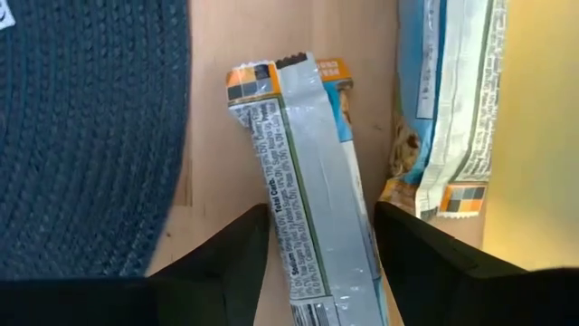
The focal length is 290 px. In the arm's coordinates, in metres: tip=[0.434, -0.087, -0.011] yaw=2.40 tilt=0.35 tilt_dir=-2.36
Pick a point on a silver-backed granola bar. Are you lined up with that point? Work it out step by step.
Silver-backed granola bar: pixel (308, 181)
Where the gripper would land: (322, 212)
Offset right in the picture ≈ -0.007 m
Offset up in the picture ≈ 0.014 m
Picture right, in the arm's axes = (cos(yaw), sin(yaw)) = (cos(2.40), sin(2.40)) = (-0.737, 0.675)
Picture up, in the arm's axes = (-sin(yaw), cos(yaw)) = (-0.675, -0.737)
Move = offset right × picture right + offset up × picture up = -0.007 × (-0.737, 0.675) + 0.014 × (-0.675, -0.737) = (-0.004, -0.015) m
Goal = tip + move = (0.434, -0.087) + (-0.004, -0.015) = (0.430, -0.102) m
Distance to move = √((-0.004)² + (-0.015)²) = 0.016 m
Lined up (within 0.02 m)? 0.016 < 0.02, so yes
